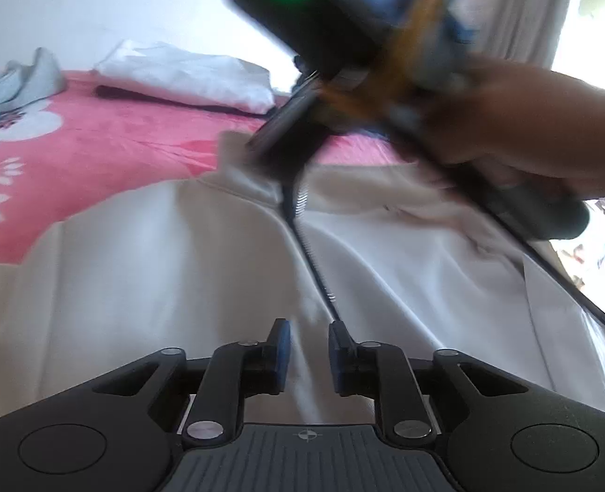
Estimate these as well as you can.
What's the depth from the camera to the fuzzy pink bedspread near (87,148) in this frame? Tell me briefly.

Somewhere near 0.298 meters.

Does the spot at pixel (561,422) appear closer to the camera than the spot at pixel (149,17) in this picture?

yes

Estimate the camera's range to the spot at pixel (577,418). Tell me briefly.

Close to 0.051 meters.

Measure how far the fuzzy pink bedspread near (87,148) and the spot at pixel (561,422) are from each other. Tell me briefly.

About 0.392 meters, straight-line.

